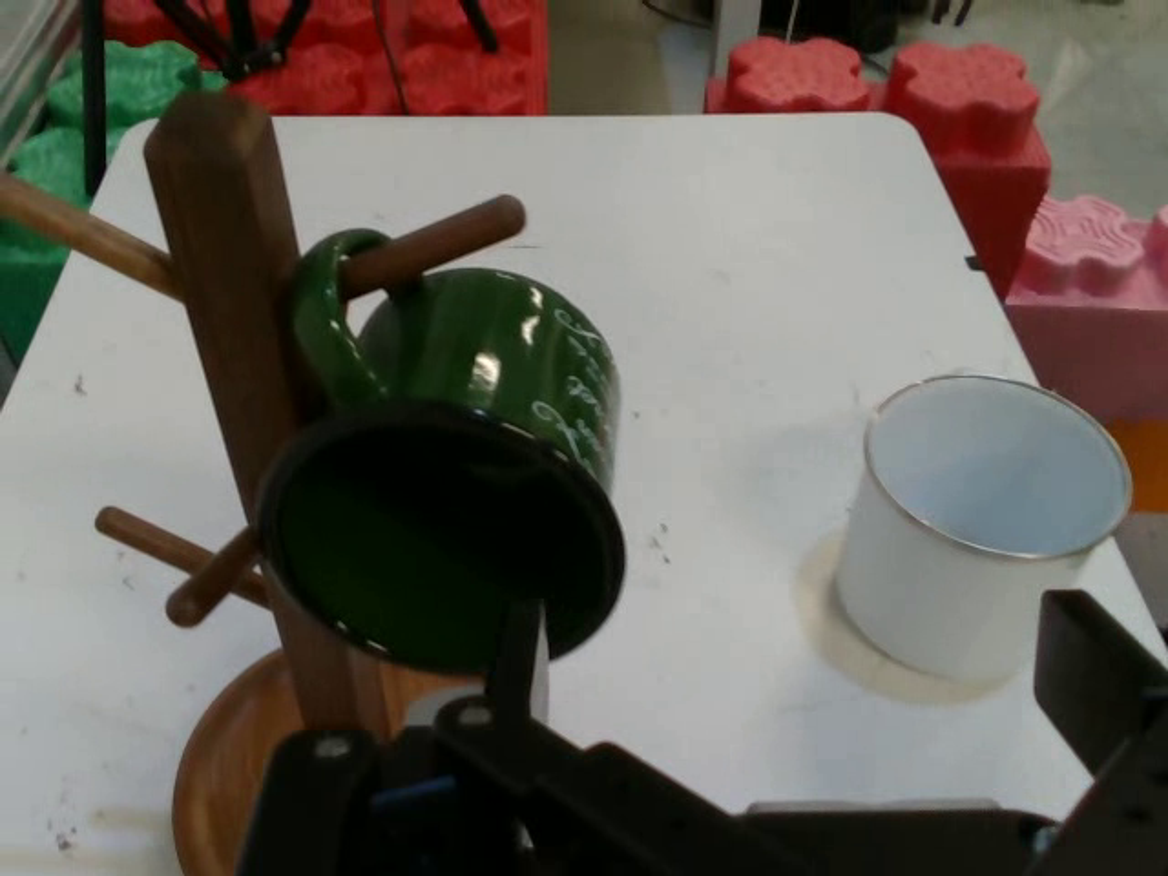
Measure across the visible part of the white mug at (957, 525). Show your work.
Physical size ≈ 13.7 cm
Edge pixels: (876, 643), (1049, 392)
Size in the image = √((1049 - 876)² + (643 - 392)²) = 305 px
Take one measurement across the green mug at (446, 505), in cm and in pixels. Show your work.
Physical size ≈ 10.8 cm
Edge pixels: (421, 667), (483, 268)
Size in the image = √((483 - 421)² + (667 - 268)²) = 404 px
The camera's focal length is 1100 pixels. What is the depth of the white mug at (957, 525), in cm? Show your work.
Depth = focal length · physical size / size in the image = 1100 · 13.7 / 305 = 49.4 cm
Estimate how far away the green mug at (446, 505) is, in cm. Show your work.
Depth = focal length · physical size / size in the image = 1100 · 10.8 / 404 = 29.4 cm
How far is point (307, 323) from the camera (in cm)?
25.6
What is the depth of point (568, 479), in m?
0.25
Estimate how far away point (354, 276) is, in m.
0.26
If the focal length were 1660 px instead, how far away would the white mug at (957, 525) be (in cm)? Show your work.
Depth = focal length · physical size / size in the image = 1660 · 13.7 / 305 = 74.6 cm
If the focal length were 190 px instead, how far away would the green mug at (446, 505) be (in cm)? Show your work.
Depth = focal length · physical size / size in the image = 190 · 10.8 / 404 = 5.1 cm
